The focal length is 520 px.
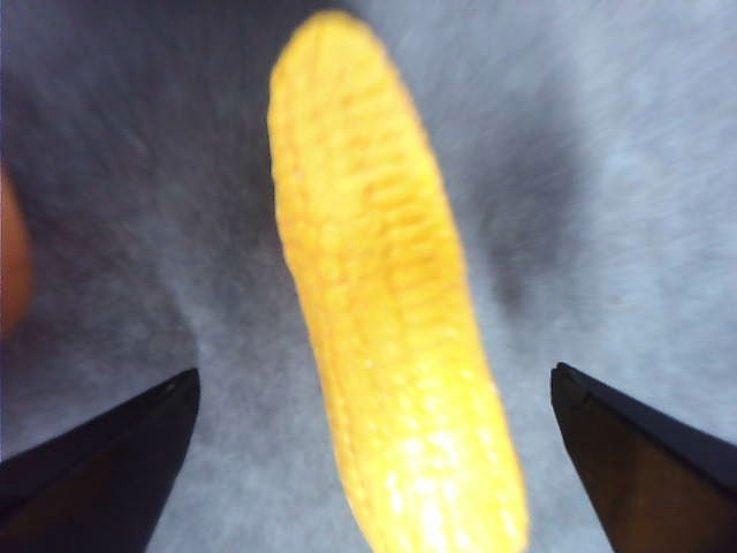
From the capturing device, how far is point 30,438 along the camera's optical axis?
0.14m

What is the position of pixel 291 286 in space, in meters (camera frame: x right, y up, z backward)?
(-0.023, -0.002, -0.143)

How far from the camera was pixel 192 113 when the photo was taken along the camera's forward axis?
5.26 inches

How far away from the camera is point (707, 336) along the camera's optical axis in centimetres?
16.7

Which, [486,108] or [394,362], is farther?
[486,108]

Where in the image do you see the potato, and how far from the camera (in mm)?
(9, 252), 99 mm

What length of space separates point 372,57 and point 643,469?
98 millimetres

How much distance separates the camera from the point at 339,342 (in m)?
0.11

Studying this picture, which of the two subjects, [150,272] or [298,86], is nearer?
[298,86]

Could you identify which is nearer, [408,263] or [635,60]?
[408,263]

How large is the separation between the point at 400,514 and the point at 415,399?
0.03 m

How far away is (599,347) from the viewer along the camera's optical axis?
0.527 feet

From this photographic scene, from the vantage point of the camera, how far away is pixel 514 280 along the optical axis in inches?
6.05

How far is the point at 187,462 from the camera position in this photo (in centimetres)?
14.5

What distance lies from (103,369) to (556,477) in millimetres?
136

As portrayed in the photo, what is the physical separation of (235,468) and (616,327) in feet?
0.39

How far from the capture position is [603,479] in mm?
109

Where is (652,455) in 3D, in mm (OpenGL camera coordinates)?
(49, -32, -94)

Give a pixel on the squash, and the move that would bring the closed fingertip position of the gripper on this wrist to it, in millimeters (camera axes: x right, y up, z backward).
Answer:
(386, 311), offset (2, 20, 24)
